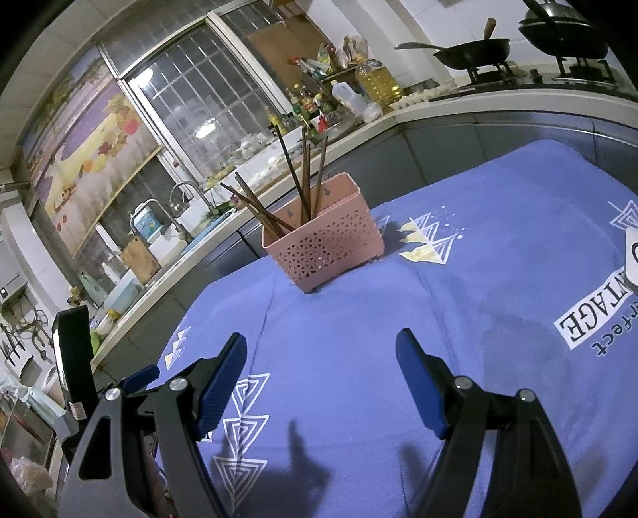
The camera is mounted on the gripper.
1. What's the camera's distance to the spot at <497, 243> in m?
approx. 0.25 m
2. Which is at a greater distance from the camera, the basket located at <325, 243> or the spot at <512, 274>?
the basket located at <325, 243>
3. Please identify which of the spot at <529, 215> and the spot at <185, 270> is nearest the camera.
the spot at <529, 215>
